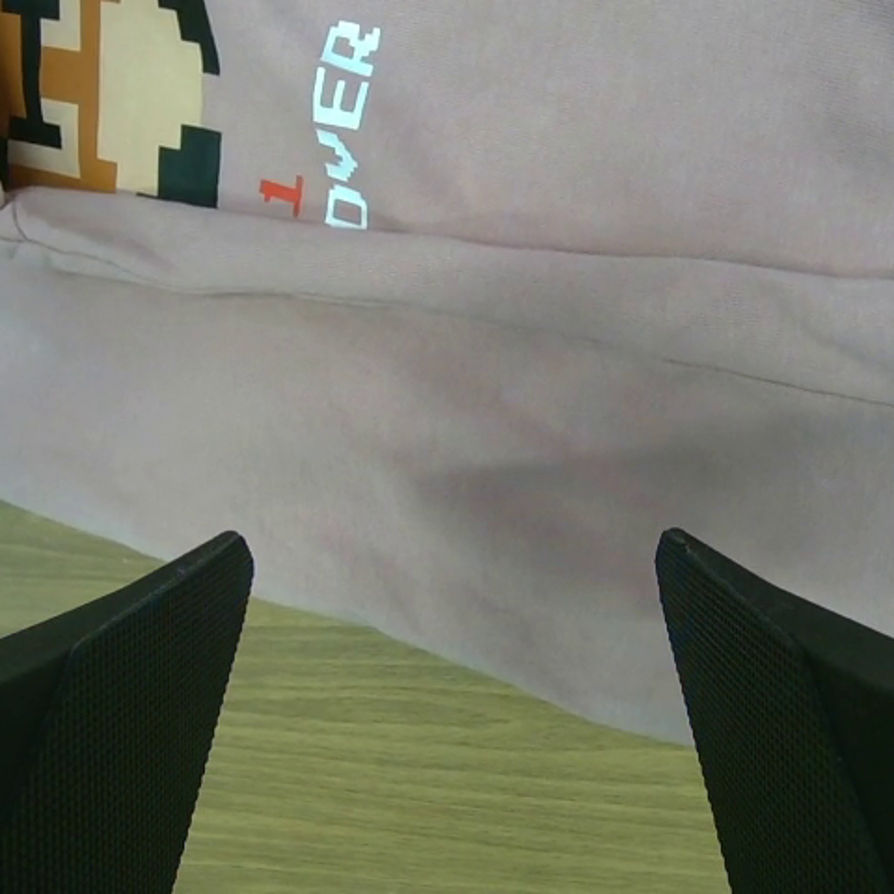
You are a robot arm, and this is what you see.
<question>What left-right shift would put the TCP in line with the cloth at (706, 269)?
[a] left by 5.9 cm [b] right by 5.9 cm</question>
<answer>b</answer>
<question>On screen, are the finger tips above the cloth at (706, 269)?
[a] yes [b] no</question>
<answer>b</answer>
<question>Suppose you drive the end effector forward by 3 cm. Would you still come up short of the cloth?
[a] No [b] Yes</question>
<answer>b</answer>
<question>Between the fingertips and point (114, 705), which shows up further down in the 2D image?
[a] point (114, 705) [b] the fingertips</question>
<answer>a</answer>
